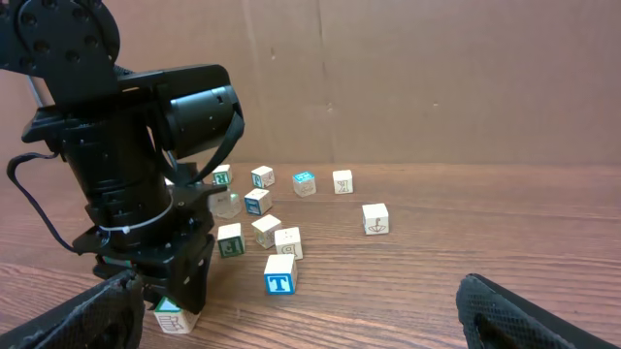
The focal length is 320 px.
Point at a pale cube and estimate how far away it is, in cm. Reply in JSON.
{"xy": [287, 240], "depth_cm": 38.0}
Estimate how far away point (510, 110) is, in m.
0.51
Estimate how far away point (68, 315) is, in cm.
6.7
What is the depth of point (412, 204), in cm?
47.1
